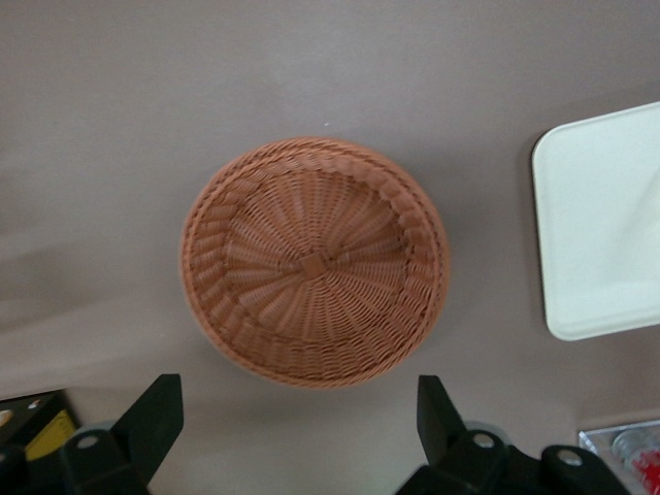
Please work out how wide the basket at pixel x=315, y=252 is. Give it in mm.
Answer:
about 286 mm
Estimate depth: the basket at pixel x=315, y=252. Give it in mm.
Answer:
about 472 mm
